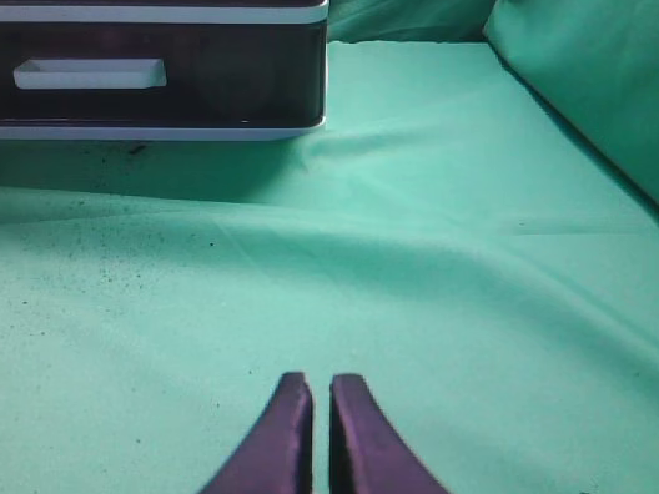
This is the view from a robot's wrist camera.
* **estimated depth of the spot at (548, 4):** 56.4 cm.
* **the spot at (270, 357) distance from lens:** 31.5 cm.
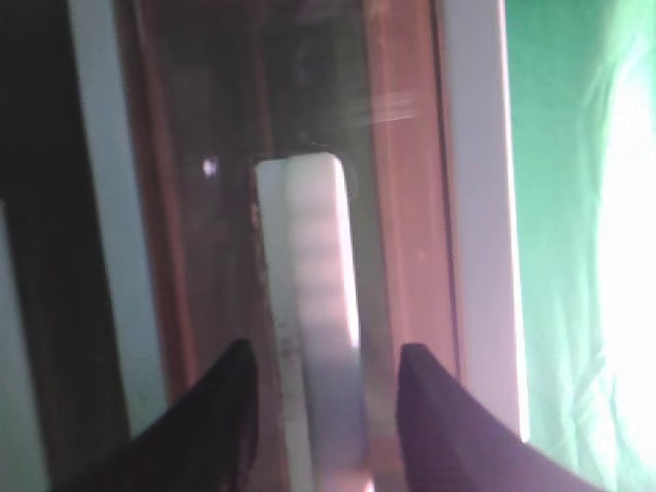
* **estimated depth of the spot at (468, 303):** 13.4 cm.
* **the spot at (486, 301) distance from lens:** 13.3 cm.
